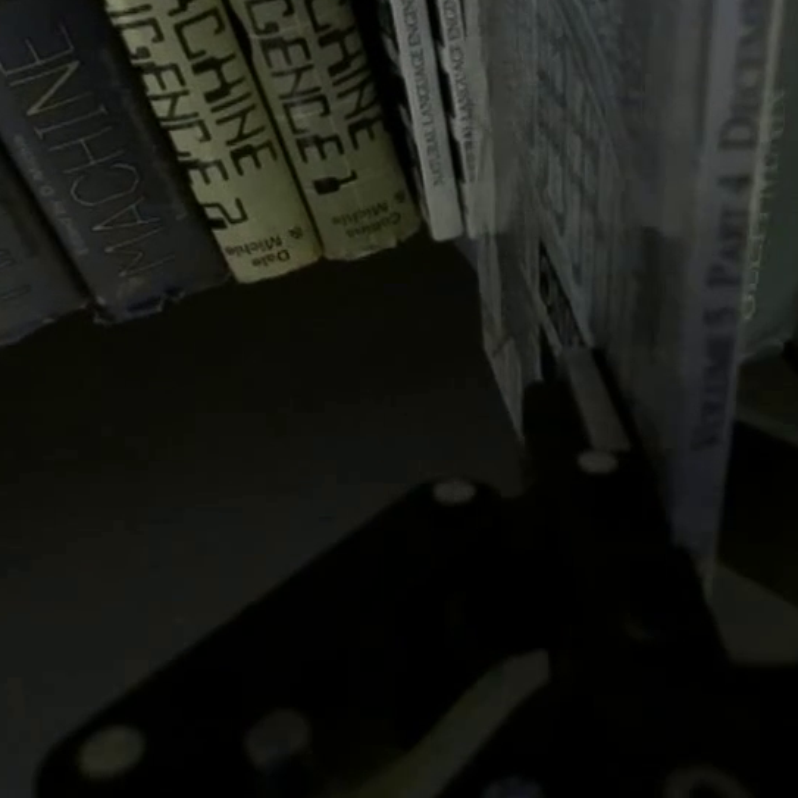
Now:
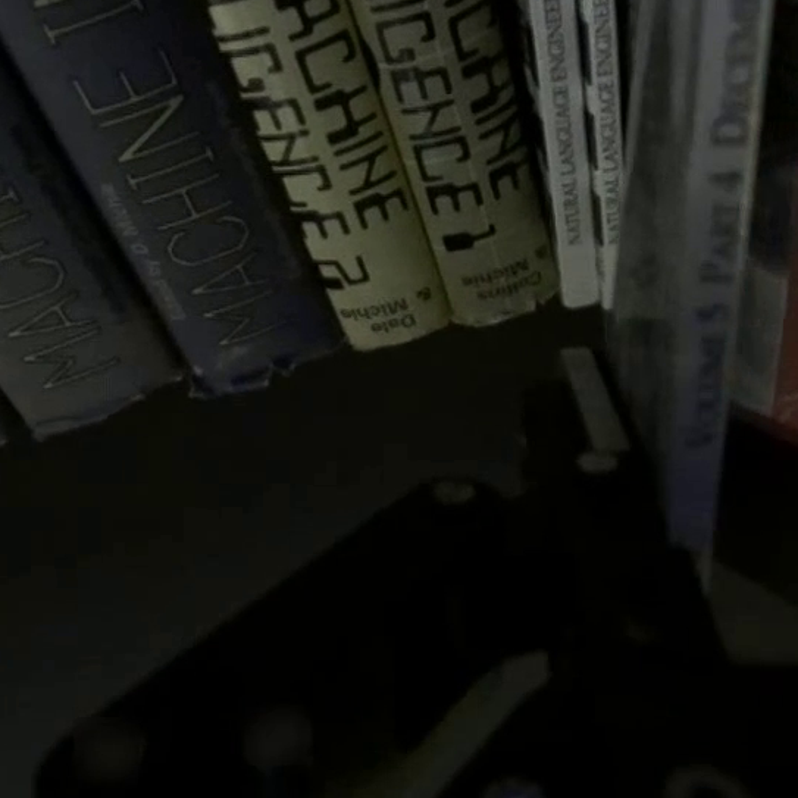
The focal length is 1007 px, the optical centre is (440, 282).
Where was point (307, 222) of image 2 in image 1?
[192, 169]
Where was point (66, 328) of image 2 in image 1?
out of view
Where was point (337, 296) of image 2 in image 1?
[221, 234]
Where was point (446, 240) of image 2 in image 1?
[315, 184]
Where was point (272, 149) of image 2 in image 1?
[159, 106]
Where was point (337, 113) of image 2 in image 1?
[211, 76]
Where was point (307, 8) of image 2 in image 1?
out of view
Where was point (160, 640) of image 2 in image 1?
[74, 549]
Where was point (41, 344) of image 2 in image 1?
out of view
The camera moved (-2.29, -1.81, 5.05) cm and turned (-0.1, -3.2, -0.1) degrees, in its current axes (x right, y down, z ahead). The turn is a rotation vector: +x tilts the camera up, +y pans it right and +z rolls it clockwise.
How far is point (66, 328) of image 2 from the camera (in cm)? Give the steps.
Match in image 1: out of view, so can't triangulate
Estimated depth ≈ 23.0 cm
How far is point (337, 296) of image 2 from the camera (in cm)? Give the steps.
Match in image 1: (221, 234)
Lens distortion: small
Corrected for the turn = (221, 234) rotated by (0.1, 3.2, 0.1) degrees = (279, 232)
Shift in y = 232 - 296 = -64 px
Pixels from centre = 232 - 282 = -50 px
Depth = (focal length × move down - pixels from centre × move ahead) / shift = (1007 × (-1.81) - (-50) × 5.05) / (-64) = (-1822.67 - (-252.5)) / (-64) = -1570.17 / (-64) = 24.5 cm
